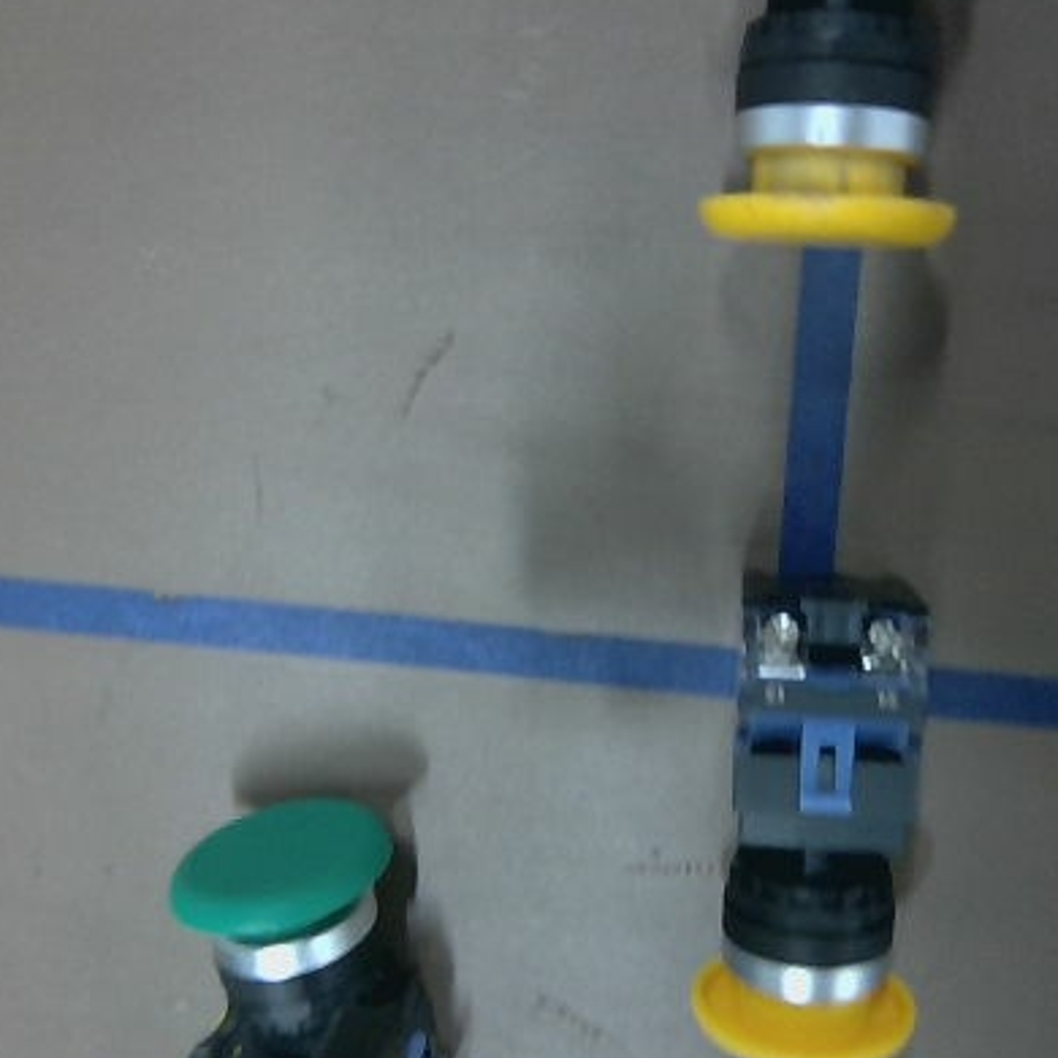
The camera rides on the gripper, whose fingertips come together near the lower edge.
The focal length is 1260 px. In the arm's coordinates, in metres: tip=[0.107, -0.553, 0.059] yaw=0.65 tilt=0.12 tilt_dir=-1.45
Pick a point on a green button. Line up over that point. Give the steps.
Green button: pixel (286, 869)
Spot straight below the gripper: (778, 872)
Gap right in the picture ~ -0.086 m
Gap up in the picture ~ -0.005 m
Picture right, in the arm's axes = (cos(yaw), sin(yaw)) = (cos(0.65), sin(0.65)) = (0.796, 0.605)
Picture up, in the arm's axes = (-sin(yaw), cos(yaw)) = (-0.605, 0.796)
Move = gap right * picture right + gap up * picture up = -0.086 * (0.796, 0.605) + (-0.005) * (-0.605, 0.796) = (-0.065, -0.056) m
New position = tip + move = (0.107, -0.553) + (-0.065, -0.056) = (0.042, -0.609) m
Distance to move = sqrt((-0.065)**2 + (-0.056)**2) = 0.086 m
Lined up already (within 0.02 m)? 0.086 >= 0.02, so no
